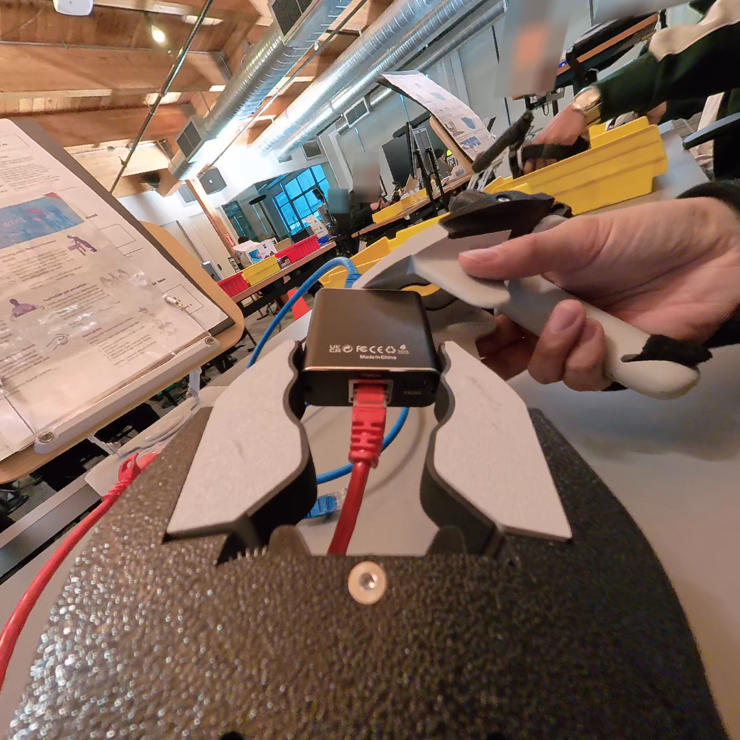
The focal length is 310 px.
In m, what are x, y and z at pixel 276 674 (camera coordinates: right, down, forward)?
(-0.012, 0.039, 0.040)

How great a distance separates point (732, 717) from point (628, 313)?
0.487 feet

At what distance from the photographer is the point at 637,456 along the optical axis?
168mm

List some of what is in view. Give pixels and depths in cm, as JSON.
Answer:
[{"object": "laminated instruction sheet", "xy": [80, 304], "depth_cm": 38.7}, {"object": "black switch", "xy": [370, 320], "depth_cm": 12.8}]

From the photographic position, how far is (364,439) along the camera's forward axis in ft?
0.344

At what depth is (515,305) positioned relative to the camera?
17.3cm

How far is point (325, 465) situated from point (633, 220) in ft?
0.825

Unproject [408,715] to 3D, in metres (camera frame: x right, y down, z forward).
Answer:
(0.005, 0.042, 0.037)

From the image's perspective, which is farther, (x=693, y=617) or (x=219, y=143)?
(x=219, y=143)

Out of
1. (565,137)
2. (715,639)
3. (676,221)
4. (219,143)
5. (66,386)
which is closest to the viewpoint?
(715,639)

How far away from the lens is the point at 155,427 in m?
0.540

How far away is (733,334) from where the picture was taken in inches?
5.54

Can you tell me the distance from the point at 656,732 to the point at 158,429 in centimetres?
58.2

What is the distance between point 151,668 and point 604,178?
76.9 centimetres

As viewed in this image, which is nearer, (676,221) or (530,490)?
(530,490)

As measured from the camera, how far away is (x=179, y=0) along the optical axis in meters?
2.838

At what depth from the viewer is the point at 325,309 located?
0.432 ft

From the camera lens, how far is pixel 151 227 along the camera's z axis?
46.9 centimetres
